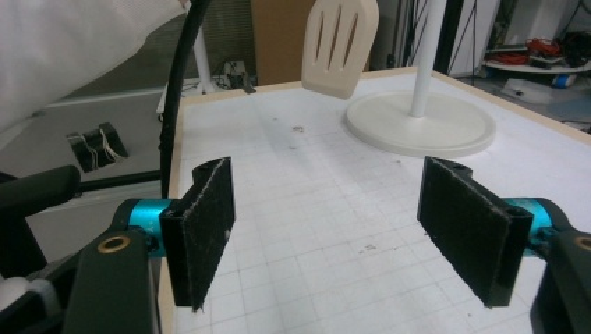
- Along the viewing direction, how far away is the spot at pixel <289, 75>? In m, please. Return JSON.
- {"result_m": 1.69}
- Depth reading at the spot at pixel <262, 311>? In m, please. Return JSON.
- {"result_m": 0.22}
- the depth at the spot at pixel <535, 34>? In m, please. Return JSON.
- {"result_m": 2.35}
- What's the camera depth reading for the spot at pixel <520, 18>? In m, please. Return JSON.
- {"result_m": 2.39}
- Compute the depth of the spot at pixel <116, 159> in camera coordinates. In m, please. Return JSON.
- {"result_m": 1.67}
